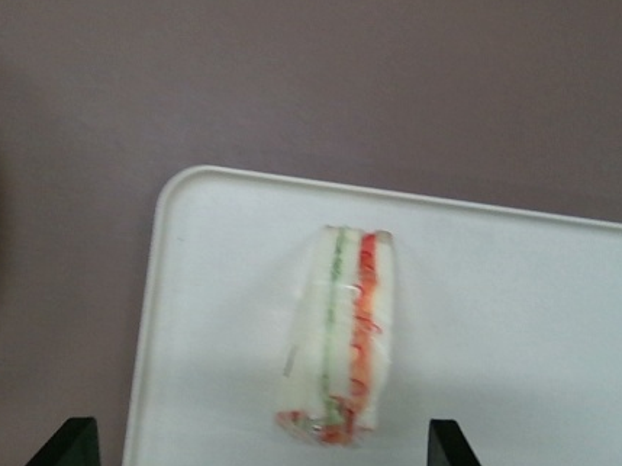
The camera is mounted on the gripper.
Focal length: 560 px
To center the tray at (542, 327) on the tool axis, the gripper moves 17.8 cm right and 4.2 cm down.
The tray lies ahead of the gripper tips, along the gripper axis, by 22.7 cm.
